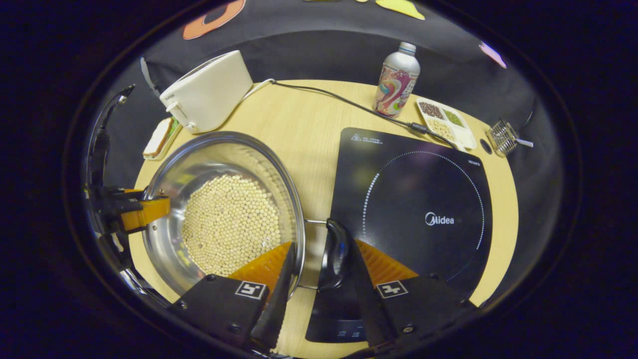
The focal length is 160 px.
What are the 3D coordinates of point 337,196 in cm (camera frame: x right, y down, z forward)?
(2.0, 1.7, 17.3)

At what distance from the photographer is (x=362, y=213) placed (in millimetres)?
164

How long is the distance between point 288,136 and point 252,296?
260mm

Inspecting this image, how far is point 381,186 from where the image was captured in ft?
0.572

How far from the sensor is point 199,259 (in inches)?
6.26

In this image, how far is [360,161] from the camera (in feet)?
0.624

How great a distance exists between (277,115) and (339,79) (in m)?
0.303

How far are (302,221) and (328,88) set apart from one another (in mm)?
363

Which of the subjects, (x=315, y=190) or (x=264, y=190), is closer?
(x=264, y=190)

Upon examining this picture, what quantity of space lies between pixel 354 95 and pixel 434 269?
1.311 ft

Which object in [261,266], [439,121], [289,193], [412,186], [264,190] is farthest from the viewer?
[439,121]

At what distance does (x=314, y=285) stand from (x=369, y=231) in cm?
10.8

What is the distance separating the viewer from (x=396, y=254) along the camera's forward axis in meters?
0.140

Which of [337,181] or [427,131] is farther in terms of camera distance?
[427,131]

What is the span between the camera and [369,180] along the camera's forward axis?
0.179 metres

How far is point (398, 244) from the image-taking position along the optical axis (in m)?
0.145

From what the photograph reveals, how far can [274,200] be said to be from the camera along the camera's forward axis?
190mm

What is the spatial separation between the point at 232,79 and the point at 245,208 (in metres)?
0.316

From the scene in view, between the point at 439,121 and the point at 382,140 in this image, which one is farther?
the point at 439,121

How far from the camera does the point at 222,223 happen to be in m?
0.185

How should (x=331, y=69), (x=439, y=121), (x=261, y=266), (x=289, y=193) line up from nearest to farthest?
(x=261, y=266)
(x=289, y=193)
(x=439, y=121)
(x=331, y=69)

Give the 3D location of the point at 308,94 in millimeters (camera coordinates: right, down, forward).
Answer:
(-25, -232, 318)

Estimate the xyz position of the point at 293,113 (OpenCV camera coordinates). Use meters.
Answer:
(-0.051, -0.157, 0.289)
